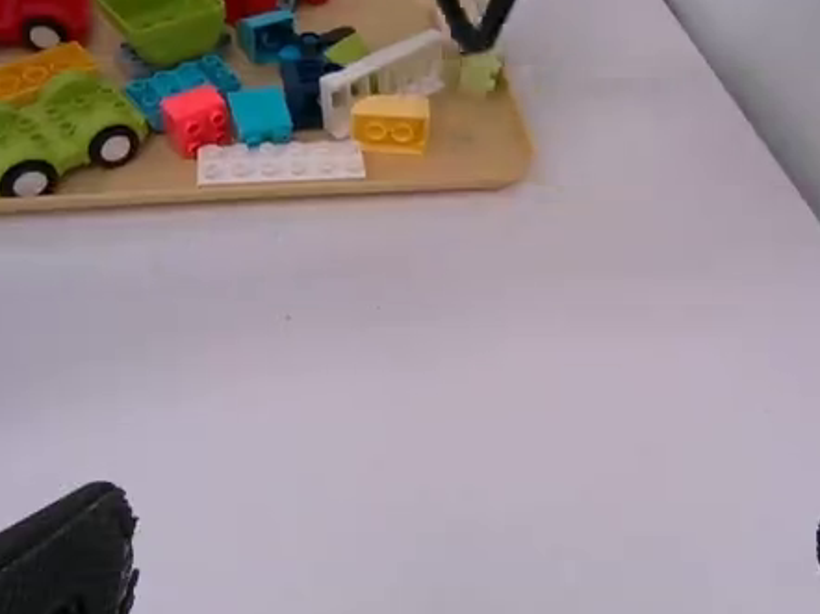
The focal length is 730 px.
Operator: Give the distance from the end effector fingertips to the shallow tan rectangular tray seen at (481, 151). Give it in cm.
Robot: 39.6
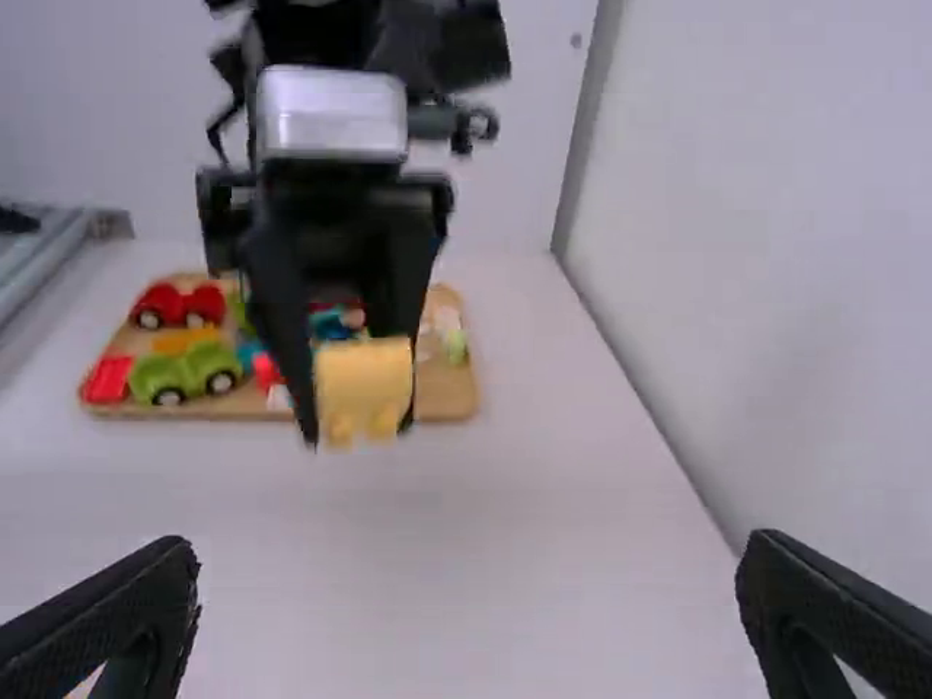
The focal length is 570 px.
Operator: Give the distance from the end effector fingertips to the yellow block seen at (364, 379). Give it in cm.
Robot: 11.0
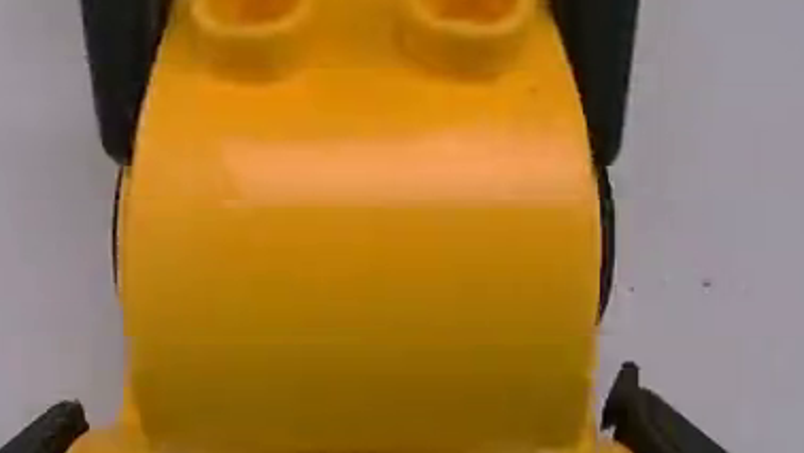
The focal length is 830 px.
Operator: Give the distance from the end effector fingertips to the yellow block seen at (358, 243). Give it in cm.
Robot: 4.3
